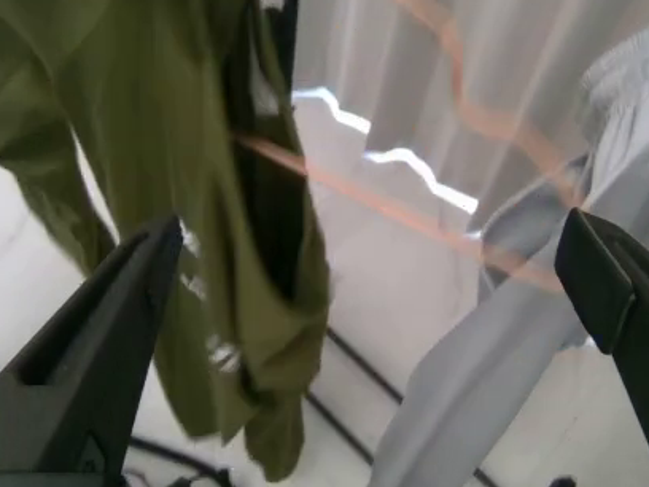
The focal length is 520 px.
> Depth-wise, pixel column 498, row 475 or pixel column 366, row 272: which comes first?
Pixel column 498, row 475.
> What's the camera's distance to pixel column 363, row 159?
Roughly 5.4 feet.
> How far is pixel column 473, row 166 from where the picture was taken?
Roughly 4.8 feet.
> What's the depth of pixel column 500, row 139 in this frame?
Roughly 4.4 feet.
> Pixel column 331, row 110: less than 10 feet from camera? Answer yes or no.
Yes.
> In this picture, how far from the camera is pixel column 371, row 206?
Roughly 5.0 feet.
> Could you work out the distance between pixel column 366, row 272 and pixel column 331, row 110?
Roughly 2.2 feet.
